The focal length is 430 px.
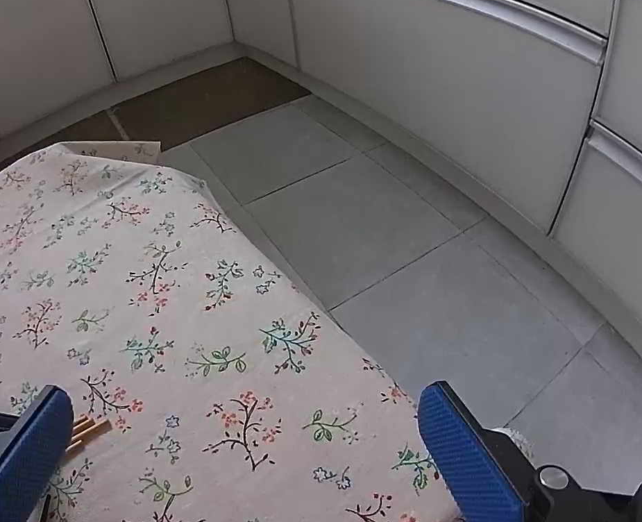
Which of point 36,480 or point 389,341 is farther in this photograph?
point 389,341

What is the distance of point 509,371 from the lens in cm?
56.5

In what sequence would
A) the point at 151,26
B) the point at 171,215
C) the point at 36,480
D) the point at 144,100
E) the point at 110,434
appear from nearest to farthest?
the point at 36,480, the point at 110,434, the point at 171,215, the point at 151,26, the point at 144,100

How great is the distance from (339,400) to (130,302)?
0.638 feet

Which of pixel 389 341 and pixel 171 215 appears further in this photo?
pixel 389 341

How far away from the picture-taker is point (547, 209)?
1.947ft

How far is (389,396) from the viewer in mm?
280

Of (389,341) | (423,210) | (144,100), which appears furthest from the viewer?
(144,100)

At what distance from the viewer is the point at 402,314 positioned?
0.638 m

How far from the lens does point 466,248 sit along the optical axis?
0.722 metres

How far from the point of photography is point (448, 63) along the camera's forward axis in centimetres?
62.2

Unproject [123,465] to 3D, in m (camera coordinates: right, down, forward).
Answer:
(-0.129, 0.140, 0.244)

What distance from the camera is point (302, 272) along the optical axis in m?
0.702

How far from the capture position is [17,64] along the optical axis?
87.2cm

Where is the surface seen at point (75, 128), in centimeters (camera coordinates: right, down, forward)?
(-72.7, -41.5, 110.1)

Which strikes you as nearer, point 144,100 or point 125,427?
point 125,427

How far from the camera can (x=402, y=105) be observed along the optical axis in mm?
782

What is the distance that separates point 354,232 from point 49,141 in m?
0.962

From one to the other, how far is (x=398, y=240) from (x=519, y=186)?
23.3 centimetres

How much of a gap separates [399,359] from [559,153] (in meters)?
0.373

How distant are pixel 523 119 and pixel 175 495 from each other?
0.618 metres

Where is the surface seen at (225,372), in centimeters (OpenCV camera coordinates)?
(-6.7, 8.0, 29.5)

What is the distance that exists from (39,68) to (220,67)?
0.588 m
